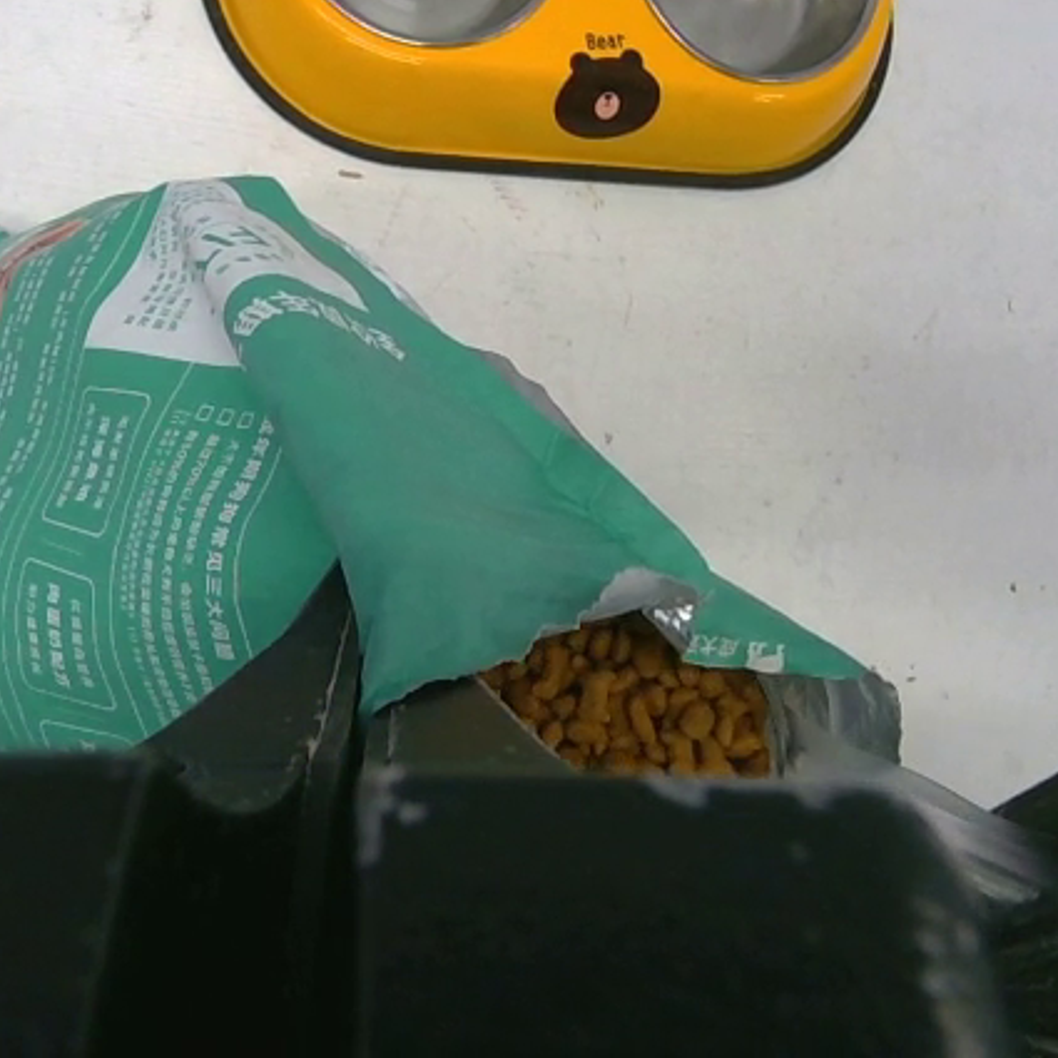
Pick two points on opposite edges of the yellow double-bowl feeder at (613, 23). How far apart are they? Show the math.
True size ≈ 34.9 cm
Opposite edges: (212, 23), (892, 23)
Size in pixels = 892 − 212 = 680 px
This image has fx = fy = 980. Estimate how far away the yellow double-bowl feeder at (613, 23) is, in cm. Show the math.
Depth = focal length × true size ÷ size in pixels = 980 × 34.9 ÷ 680 = 50.3 cm
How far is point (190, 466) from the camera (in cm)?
15.5
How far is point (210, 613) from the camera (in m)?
0.148
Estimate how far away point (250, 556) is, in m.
0.146
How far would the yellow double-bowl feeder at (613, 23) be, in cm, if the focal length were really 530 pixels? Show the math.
Depth = focal length × true size ÷ size in pixels = 530 × 34.9 ÷ 680 = 27.2 cm
